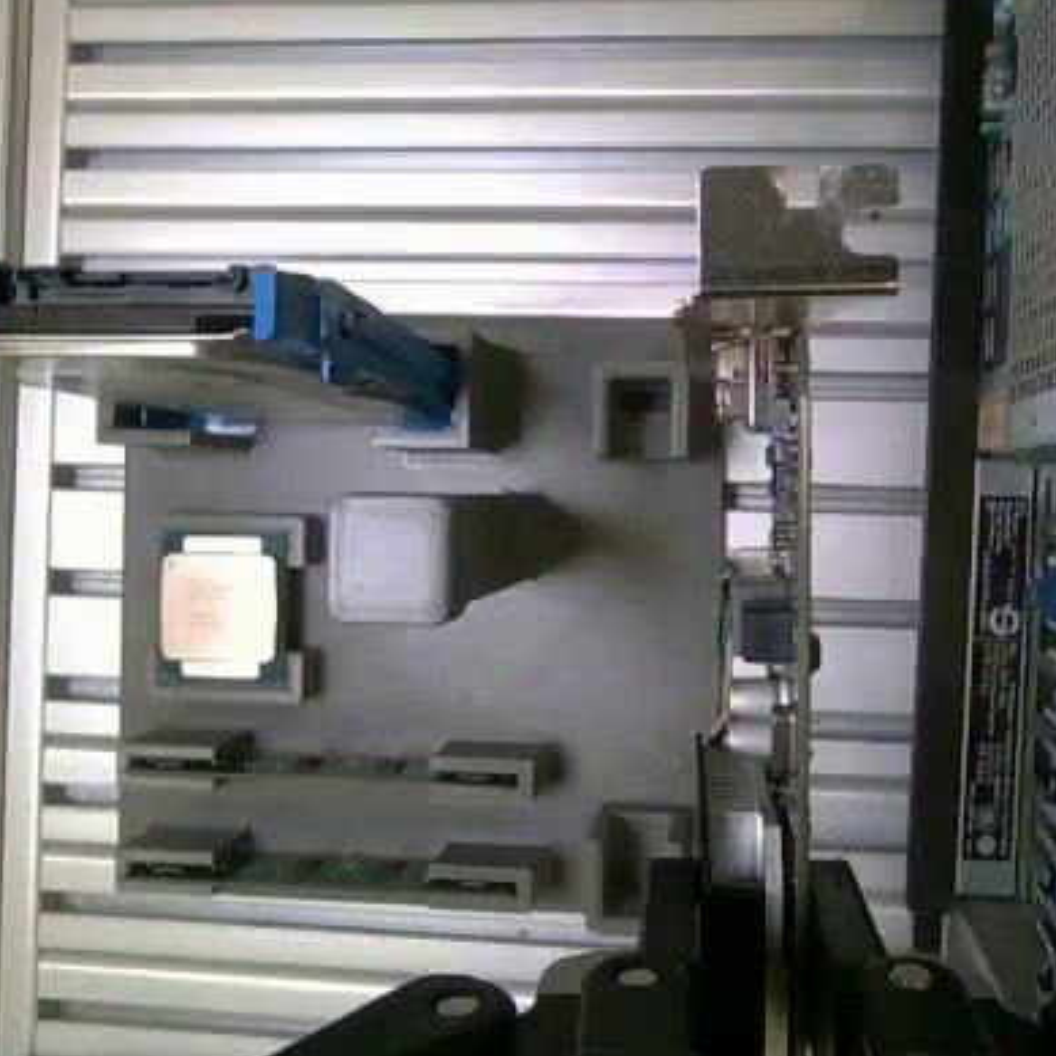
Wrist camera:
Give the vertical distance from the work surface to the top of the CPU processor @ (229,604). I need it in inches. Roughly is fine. It reaches 1 inch.
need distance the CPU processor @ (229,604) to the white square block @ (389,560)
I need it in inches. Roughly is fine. It's about 6 inches.
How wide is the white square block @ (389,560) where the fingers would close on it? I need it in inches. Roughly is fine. That'd be about 1 inch.
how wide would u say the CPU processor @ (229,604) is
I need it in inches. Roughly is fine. Just about 2 inches.
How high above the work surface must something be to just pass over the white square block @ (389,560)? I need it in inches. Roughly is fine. It reaches 6 inches.
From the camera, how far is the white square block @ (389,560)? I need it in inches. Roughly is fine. That's 9 inches.
